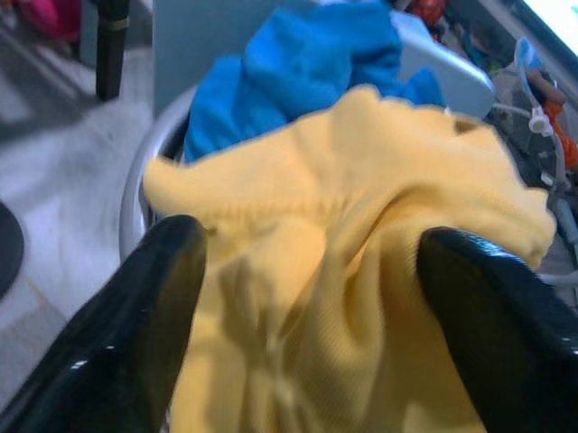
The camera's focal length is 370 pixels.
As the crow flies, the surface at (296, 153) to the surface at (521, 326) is 12.9 centimetres.
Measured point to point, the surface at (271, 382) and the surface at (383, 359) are 3.7 centimetres apart.
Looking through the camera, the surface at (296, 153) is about 17.6 centimetres away.
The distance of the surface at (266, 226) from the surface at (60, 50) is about 103.9 centimetres.
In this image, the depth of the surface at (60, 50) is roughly 90.5 centimetres.
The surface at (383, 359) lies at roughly 9.0 centimetres from the camera.
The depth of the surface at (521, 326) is 6.3 centimetres.
